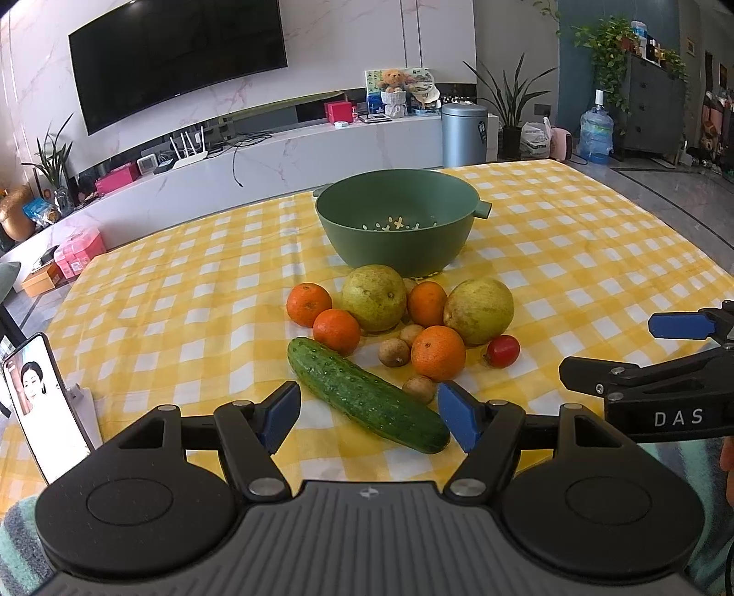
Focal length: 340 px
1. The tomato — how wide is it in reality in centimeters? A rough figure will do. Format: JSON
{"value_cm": 3}
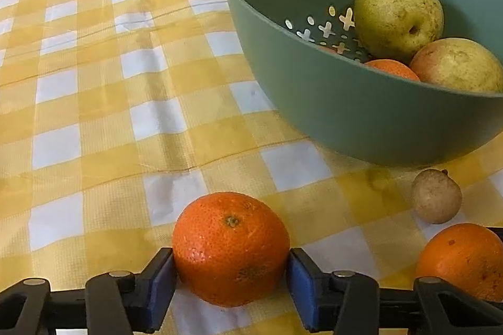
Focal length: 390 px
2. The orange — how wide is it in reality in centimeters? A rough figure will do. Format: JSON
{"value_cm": 4}
